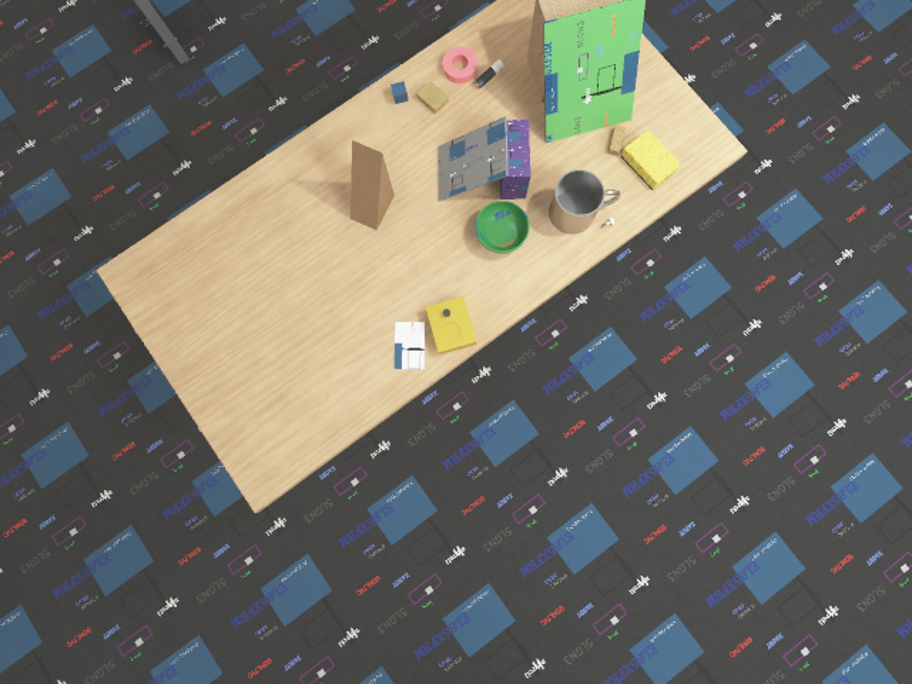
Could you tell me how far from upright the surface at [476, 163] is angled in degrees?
Roughly 50 deg.
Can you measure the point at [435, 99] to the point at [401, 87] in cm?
Roughly 6.9 cm.
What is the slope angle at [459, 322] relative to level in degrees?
Roughly 7 deg.
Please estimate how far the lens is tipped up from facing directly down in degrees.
Roughly 10 deg.
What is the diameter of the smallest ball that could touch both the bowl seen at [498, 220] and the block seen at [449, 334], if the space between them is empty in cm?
Roughly 9.7 cm.
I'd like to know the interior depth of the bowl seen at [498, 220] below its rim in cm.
Roughly 3.2 cm.
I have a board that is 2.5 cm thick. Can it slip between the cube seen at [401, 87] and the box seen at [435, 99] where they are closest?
No.
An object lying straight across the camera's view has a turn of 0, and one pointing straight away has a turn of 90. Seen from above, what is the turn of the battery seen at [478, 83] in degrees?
Roughly 43 deg.
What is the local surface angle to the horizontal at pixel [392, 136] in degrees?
Roughly 0 deg.
